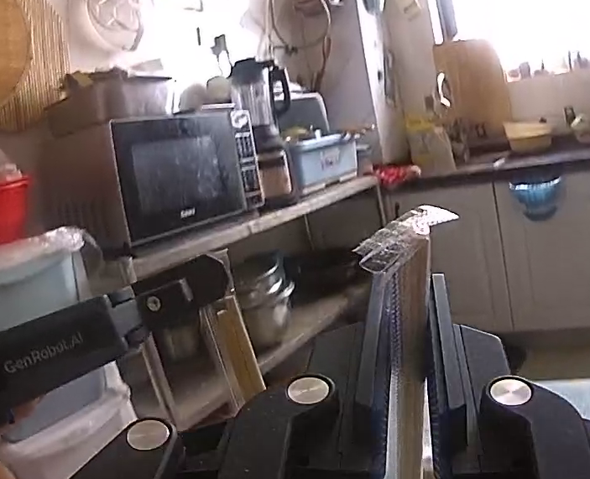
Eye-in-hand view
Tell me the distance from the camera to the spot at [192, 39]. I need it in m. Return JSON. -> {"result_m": 1.67}
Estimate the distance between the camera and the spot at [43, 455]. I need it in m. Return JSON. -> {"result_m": 0.82}
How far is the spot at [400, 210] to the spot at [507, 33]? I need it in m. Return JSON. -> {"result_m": 1.02}
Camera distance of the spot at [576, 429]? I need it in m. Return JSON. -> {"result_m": 0.07}
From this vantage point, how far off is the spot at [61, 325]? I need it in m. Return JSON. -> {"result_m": 0.13}
